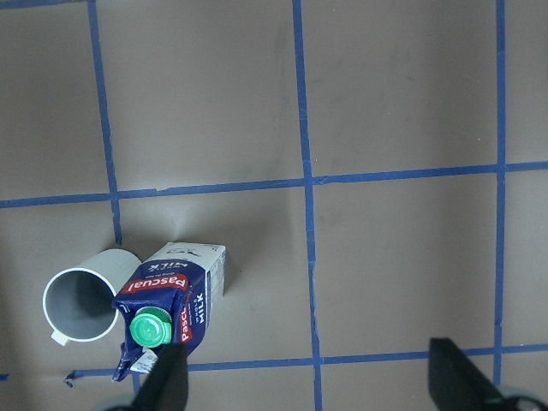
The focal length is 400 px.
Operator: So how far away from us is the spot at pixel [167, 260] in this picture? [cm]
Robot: 40.6
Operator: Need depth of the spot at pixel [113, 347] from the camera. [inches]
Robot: 20.9
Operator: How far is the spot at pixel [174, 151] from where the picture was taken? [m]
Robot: 0.491
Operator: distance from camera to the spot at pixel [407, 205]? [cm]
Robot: 49.5
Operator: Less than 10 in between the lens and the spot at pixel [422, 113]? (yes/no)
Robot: no
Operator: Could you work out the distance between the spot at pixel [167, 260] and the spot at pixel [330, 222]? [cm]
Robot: 20.5
